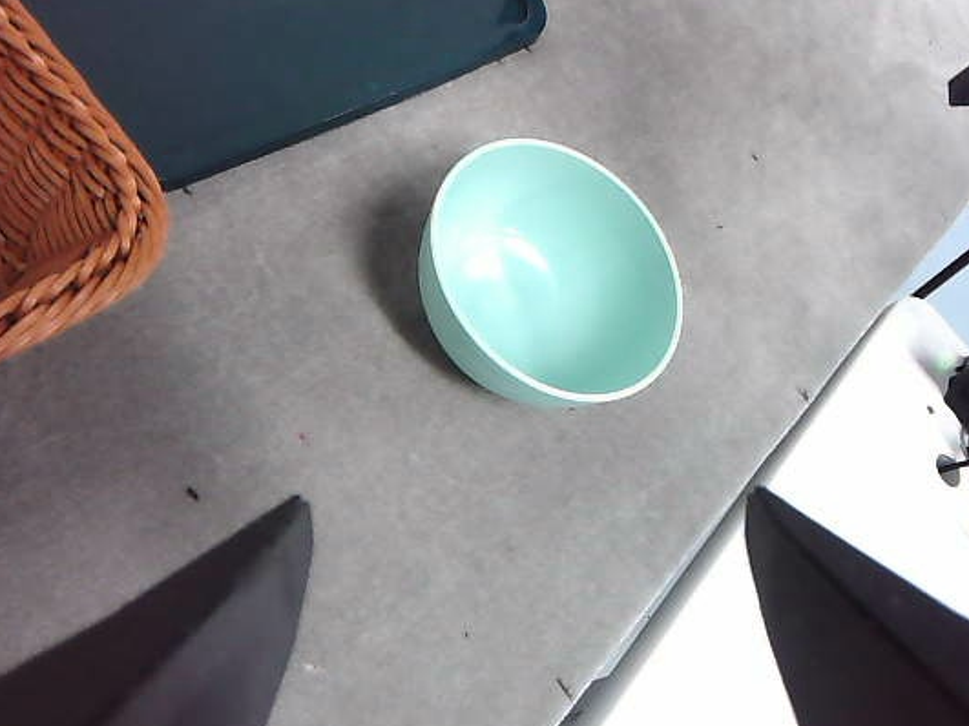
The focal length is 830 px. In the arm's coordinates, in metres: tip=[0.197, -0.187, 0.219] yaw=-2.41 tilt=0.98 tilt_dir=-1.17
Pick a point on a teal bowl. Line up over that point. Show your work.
Teal bowl: pixel (553, 269)
Going straight down, the gripper lands at: (280, 689)
Gap right in the image ≈ 0.098 m
Gap up in the image ≈ 0.189 m
Image right, in the arm's axes = (cos(yaw), sin(yaw)) = (cos(-2.41), sin(-2.41)) = (-0.744, -0.668)
Image up, in the arm's axes = (-sin(yaw), cos(yaw)) = (0.668, -0.744)
Move = gap right × image right + gap up × image up = 0.098 × (-0.744, -0.668) + 0.189 × (0.668, -0.744) = (0.053, -0.206) m
Goal = tip + move = (0.197, -0.187) + (0.053, -0.206) = (0.250, -0.393) m
Distance to move = √(0.053² + (-0.206)²) = 0.213 m
Lined up before moving (within 0.02 m)? 0.213 ≥ 0.02, so no
